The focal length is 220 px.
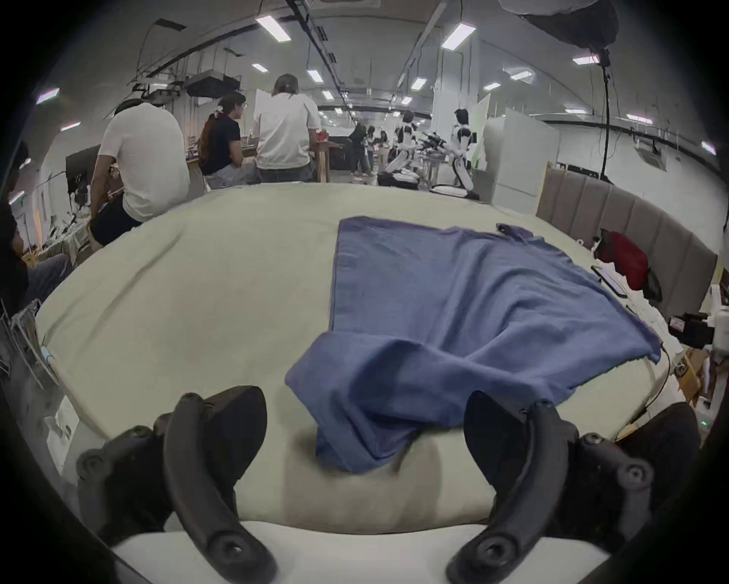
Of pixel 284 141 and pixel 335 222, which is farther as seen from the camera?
pixel 284 141

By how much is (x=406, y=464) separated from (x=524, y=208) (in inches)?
145.72

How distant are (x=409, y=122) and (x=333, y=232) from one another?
382.4cm

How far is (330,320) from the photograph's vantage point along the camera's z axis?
0.202 metres

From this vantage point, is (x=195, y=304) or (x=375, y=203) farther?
(x=375, y=203)

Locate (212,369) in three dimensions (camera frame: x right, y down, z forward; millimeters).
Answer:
(-125, 63, 142)

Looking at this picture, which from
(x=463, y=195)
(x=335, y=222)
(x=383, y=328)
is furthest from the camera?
(x=463, y=195)

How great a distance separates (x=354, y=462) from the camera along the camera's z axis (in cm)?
9.4

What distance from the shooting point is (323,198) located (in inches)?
26.29

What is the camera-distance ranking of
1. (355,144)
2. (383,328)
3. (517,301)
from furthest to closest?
(355,144) > (517,301) > (383,328)

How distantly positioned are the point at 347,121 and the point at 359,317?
7.951 m

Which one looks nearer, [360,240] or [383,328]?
[383,328]

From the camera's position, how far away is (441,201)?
0.816 m

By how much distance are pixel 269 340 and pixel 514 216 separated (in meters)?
1.115

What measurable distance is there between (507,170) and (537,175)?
520 millimetres

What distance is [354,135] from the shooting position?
16.853 feet

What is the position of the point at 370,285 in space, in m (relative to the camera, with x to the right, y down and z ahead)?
(0.007, -0.009, 0.257)

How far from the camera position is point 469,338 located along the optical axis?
0.193 metres

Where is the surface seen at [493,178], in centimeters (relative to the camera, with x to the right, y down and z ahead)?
(191.4, -170.5, 257.0)

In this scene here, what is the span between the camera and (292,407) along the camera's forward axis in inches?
5.12

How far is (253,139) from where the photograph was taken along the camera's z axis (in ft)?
3.604

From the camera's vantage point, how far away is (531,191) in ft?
7.788

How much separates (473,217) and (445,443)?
0.721m
